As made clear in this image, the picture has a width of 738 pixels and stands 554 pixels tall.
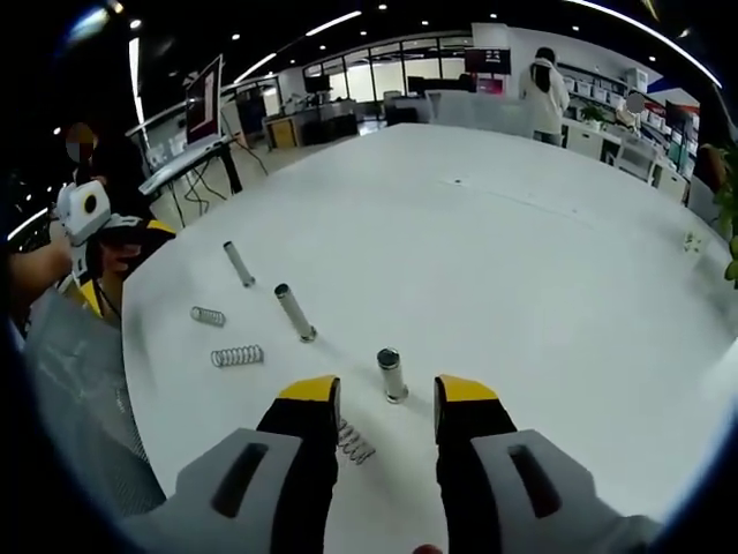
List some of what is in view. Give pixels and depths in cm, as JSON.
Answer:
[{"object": "spring", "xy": [354, 439], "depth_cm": 13.3}]

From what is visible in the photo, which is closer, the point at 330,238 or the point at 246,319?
the point at 246,319

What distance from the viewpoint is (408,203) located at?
1.183ft

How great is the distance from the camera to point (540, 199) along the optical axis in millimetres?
344

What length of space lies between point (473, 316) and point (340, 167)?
0.486 metres

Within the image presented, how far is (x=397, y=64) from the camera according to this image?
12.304ft

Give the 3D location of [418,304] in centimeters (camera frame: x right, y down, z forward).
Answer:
(3.5, 2.6, 21.5)

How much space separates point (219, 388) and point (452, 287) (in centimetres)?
23.4

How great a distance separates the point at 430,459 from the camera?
0.117 m

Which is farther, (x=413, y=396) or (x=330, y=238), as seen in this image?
(x=330, y=238)

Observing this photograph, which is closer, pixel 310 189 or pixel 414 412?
pixel 414 412

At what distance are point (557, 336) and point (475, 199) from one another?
10.12 inches

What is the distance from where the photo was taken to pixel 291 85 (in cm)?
415.9

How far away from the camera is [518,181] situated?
0.400 meters

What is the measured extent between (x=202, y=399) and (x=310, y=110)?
17.331 ft

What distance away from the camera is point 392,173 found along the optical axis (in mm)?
468

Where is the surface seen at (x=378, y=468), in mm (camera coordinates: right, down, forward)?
(0, 120, 117)

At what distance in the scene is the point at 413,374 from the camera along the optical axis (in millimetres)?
166
